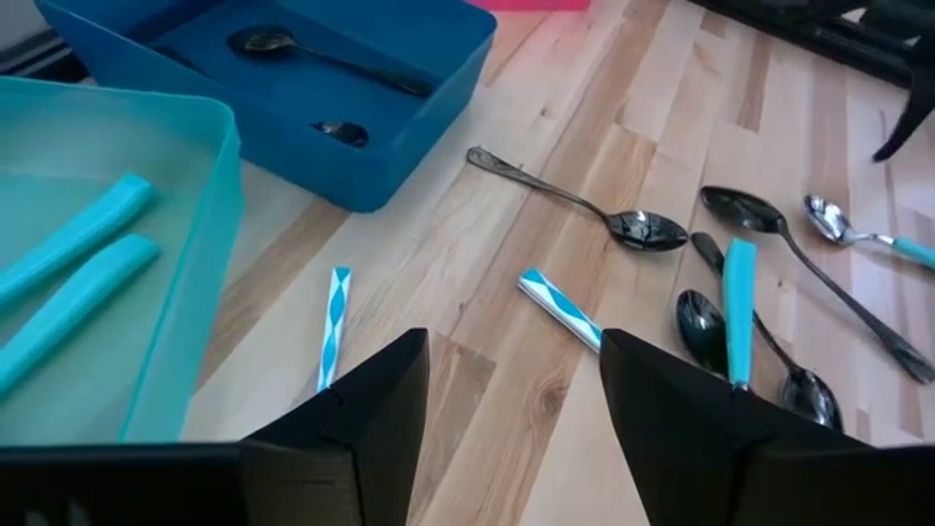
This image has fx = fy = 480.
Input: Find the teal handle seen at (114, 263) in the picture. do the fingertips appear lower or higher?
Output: The fingertips are lower in the picture.
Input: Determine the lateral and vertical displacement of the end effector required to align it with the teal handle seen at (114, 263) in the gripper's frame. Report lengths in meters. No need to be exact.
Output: The sideways and vertical offset from the gripper's axis to the teal handle seen at (114, 263) is 0.20 meters to the left and 0.03 meters down.
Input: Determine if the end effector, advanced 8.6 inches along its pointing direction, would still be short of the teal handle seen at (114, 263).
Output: no
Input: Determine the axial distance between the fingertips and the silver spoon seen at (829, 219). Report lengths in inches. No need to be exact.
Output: 11 inches forward.
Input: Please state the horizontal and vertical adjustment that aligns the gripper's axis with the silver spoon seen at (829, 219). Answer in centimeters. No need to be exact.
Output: The gripper should go 28 centimeters to the right and 4 centimeters down.
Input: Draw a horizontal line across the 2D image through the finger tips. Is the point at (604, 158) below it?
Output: No.
